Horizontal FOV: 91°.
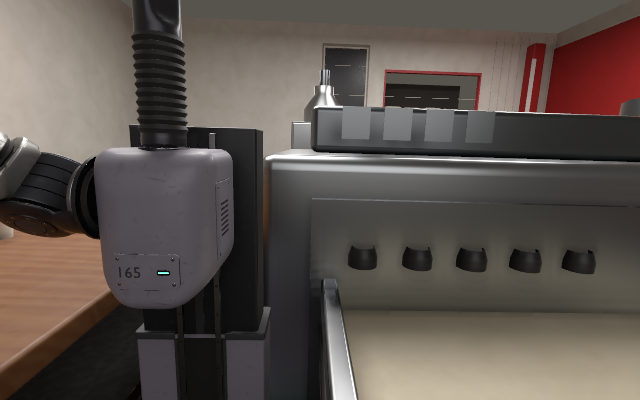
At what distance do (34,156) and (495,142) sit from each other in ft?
4.38

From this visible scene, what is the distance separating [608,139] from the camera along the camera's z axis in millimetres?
1226

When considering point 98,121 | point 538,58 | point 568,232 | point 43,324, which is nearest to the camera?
point 43,324

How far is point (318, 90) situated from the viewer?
497.2cm

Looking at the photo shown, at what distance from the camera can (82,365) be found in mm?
1692

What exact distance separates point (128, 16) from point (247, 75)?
2291mm

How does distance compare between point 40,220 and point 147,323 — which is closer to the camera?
point 40,220

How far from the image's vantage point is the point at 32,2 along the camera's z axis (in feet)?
12.46

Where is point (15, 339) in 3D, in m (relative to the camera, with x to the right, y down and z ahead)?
(-0.532, 0.244, 0.548)

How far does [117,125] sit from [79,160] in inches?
45.12

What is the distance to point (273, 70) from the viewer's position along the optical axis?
21.029 ft

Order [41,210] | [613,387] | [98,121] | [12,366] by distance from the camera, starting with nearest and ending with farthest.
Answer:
[41,210]
[12,366]
[613,387]
[98,121]

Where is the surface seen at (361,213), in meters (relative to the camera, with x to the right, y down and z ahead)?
(0.125, 0.041, 0.947)

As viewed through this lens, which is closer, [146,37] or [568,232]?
[146,37]

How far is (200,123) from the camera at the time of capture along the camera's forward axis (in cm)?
655.3

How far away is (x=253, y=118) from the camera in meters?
6.56

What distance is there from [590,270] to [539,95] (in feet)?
23.88

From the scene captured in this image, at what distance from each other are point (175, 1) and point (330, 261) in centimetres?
74.8

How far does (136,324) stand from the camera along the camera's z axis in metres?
2.08

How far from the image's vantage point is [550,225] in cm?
97.0

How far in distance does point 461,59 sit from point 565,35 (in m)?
2.00

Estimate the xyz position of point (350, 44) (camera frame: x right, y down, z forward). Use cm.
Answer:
(61.8, -314.9, 635.8)
